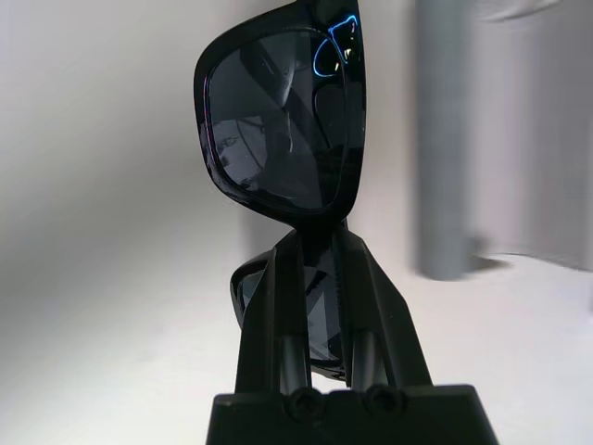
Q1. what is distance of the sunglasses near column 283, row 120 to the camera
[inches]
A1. Approx. 4.3 in

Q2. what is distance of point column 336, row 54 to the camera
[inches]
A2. Approx. 3.9 in

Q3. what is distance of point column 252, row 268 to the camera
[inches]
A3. Approx. 5.3 in

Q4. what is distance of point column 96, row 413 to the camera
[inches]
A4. Approx. 7.0 in

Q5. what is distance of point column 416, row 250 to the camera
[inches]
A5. Approx. 8.9 in

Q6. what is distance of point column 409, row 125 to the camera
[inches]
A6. Approx. 8.5 in

